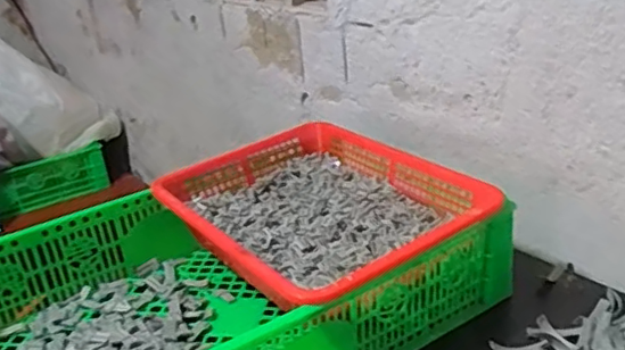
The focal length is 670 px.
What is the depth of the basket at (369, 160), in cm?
66.0
